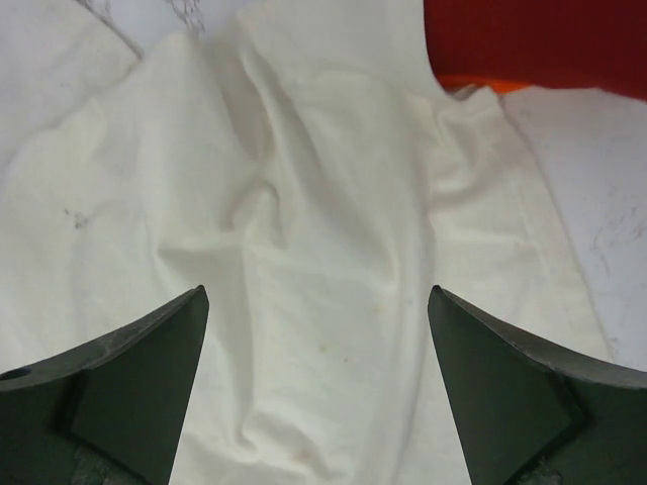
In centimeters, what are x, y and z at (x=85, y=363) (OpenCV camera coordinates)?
(-4.9, 2.5, 8.1)

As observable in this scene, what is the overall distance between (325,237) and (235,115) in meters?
0.11

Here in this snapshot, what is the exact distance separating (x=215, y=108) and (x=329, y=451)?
278 mm

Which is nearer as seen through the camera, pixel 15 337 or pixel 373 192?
pixel 373 192

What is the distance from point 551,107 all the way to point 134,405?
29.0 cm

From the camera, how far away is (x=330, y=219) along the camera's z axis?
0.949 ft

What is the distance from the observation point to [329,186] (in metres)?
0.29

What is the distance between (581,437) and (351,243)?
0.23 m

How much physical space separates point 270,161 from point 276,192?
0.02 metres

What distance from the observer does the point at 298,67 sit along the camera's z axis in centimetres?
28.2

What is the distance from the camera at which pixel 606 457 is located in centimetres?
6.0

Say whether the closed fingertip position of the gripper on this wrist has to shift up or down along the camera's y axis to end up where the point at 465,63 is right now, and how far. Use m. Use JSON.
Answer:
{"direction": "up", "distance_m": 0.118}

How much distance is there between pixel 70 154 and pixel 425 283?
297 mm

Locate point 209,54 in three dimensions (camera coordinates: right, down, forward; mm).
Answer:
(-83, -140, 291)

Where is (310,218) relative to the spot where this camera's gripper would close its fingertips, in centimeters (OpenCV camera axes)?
(-0.6, -3.9, 14.2)

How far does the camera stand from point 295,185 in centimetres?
29.1

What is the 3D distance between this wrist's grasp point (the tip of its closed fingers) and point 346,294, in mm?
147

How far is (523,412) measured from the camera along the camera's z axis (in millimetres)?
81

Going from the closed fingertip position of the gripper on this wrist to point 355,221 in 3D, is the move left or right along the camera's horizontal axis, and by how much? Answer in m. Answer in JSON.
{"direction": "right", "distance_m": 0.026}

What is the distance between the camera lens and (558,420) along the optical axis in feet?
0.23

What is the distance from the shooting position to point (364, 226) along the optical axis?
0.939ft

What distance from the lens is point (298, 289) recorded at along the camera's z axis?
0.30 m

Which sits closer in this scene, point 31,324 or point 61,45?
point 61,45

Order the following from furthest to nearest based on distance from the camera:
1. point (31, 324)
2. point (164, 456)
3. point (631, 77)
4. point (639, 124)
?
point (31, 324)
point (639, 124)
point (631, 77)
point (164, 456)

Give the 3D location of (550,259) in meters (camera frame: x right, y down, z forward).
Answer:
(0.158, 0.011, 0.270)

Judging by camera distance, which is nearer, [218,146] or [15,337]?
[218,146]

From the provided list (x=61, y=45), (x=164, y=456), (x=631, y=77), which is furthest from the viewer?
(x=61, y=45)
